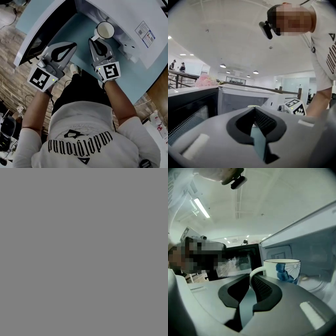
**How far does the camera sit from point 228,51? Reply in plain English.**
It's about 3.44 m away.

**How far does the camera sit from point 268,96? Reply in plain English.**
It's about 0.31 m away.

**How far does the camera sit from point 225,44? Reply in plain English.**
It's about 2.65 m away.

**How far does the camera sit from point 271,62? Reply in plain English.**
It's about 3.95 m away.

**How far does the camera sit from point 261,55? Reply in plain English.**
It's about 3.44 m away.

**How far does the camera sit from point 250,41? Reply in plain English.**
It's about 2.38 m away.

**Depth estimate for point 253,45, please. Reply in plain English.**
It's roughly 2.65 m from the lens.

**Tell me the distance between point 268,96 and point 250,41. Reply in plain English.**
3.30 m or so.

